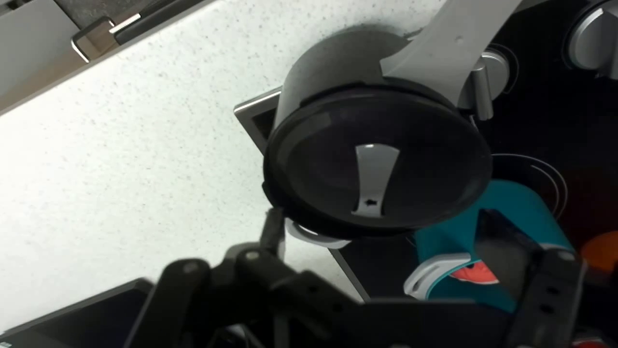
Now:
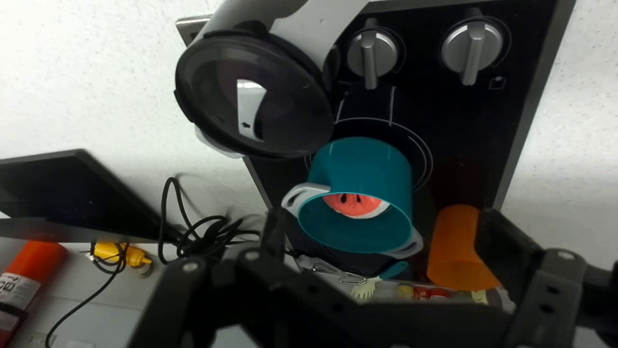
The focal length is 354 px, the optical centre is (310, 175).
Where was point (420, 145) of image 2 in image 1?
[547, 172]
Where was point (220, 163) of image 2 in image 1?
[296, 254]
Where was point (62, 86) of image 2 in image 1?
[114, 215]
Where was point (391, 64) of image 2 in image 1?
[503, 83]
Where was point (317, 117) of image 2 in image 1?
[469, 167]
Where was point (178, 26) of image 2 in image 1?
[237, 113]
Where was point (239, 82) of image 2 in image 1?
[359, 149]
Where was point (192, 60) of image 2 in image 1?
[287, 139]
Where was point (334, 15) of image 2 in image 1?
[478, 25]
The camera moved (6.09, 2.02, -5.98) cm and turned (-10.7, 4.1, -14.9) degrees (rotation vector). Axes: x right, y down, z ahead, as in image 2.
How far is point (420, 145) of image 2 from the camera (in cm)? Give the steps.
In image 1: (547, 172)
Lens distortion: small
Without the rotation = (547, 172) rotated by (10.7, -4.1, 14.9) degrees = (514, 163)
Shift in x = 514 - 420 = 94 px
Pixels from centre = 514 - 310 = 204 px
Depth = (focal length · move right - pixels from centre · move ahead) / shift = (354 · 6.09 - 204 · (-5.98)) / 94 = (2155.86 - (-1219.92)) / 94 = 3375.78 / 94 = 35.9 cm
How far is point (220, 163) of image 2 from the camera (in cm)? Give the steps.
In image 1: (296, 254)
Lens distortion: small
Without the rotation = (296, 254) rotated by (10.7, -4.1, 14.9) degrees = (260, 178)
Shift in x = 260 - 220 = 40 px
Pixels from centre = 260 - 310 = -50 px
Depth = (focal length · move right - pixels from centre · move ahead) / shift = (354 · 6.09 - (-50) · (-5.98)) / 40 = (2155.86 - 299) / 40 = 1856.86 / 40 = 46.4 cm
